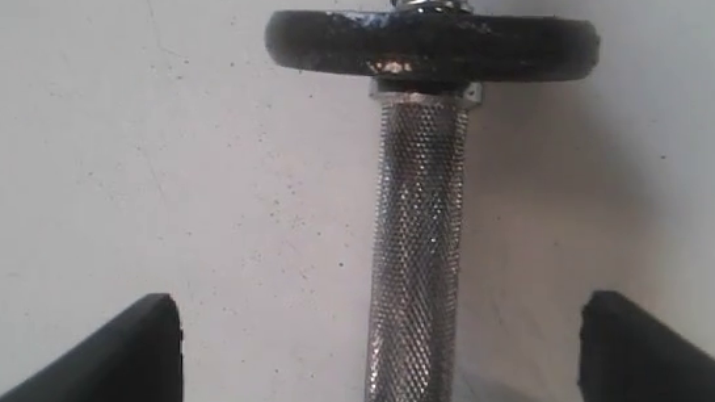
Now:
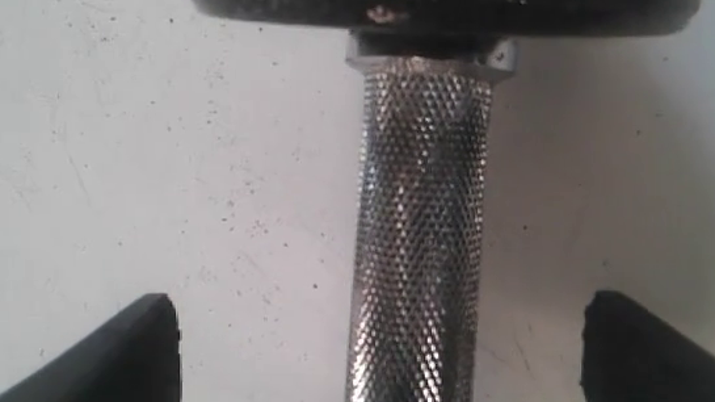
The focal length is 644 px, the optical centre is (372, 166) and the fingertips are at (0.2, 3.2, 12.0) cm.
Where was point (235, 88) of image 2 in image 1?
[281, 114]
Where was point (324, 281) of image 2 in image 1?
[348, 261]
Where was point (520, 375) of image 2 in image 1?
[495, 327]
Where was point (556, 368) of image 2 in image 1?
[523, 320]
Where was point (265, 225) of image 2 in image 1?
[303, 218]
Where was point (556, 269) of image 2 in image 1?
[523, 248]
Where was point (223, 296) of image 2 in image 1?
[270, 273]
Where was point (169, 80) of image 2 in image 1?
[229, 109]
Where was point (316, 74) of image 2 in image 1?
[341, 103]
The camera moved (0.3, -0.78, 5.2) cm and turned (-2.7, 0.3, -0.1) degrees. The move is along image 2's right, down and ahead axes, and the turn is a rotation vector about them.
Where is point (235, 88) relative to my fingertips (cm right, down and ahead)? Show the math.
Match in image 1: (281, 114)
Lens distortion: small
Corrected for the turn = (281, 114) rotated by (2.7, -0.3, 0.1) degrees = (277, 83)
Shift in x = 277 − 235 = 42 px
Pixels from centre = 277 − 372 = -95 px
Depth = (focal length × move right − pixels from centre × move ahead) ÷ shift = (644 × 0.3 − (-95) × 5.2) ÷ 42 = (193.2 − (-494)) ÷ 42 = 687.2 ÷ 42 = 16.4 cm
Right of the camera = (x − centre x) × depth ÷ focal length = (235 − 372) × 16.4 ÷ 644 = -3.5 cm
Down from the camera = (y − centre y) × depth ÷ focal length = (88 − 166) × 16.4 ÷ 644 = -2.0 cm
Offset = (right, down, depth) − fingertips = (-3.5, -2.0, 16.4) − (0.2, 3.2, 12.0) = (-3.7, -5.2, 4.4) cm
Between the fingers? no
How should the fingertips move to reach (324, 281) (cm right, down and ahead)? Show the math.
Match in image 1: (348, 261)
Lens distortion: small
Corrected for the turn = (348, 261) rotated by (2.7, -0.3, 0.1) degrees = (345, 230)
Shift in y = 230 − 281 = -51 px
Pixels from centre = 230 − 166 = 64 px
Depth = (focal length × move down − pixels from centre × move ahead) ÷ shift = (644 × (-0.78) − 64 × 5.2) ÷ (-51) = (-502.32 − 332.8) ÷ (-51) = -835.12 ÷ (-51) = 16.4 cm
Right of the camera = (x − centre x) × depth ÷ focal length = (324 − 372) × 16.4 ÷ 644 = -1.2 cm
Down from the camera = (y − centre y) × depth ÷ focal length = (281 − 166) × 16.4 ÷ 644 = 2.9 cm
Offset = (right, down, depth) − fingertips = (-1.2, 2.9, 16.4) − (0.2, 3.2, 12.0) = (-1.4, -0.3, 4.4) cm
Between the fingers? no
